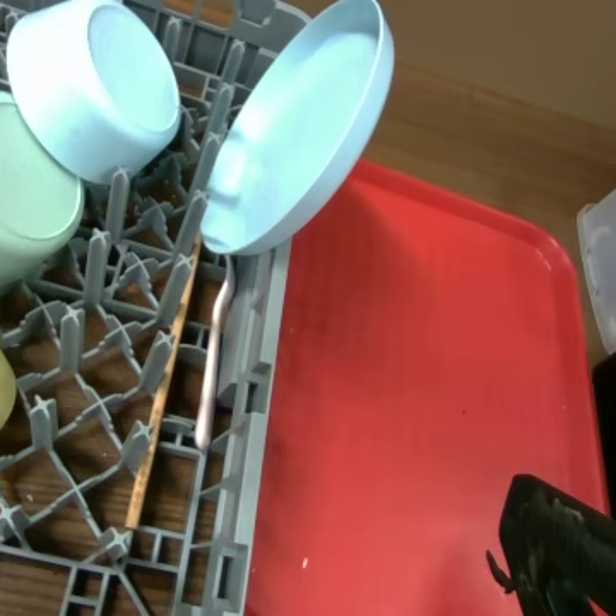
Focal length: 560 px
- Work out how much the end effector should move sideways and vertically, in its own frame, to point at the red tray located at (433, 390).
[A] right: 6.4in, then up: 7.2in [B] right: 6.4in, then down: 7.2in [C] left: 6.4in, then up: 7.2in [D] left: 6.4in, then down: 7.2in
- B
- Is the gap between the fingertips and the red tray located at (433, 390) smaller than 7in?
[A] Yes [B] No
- B
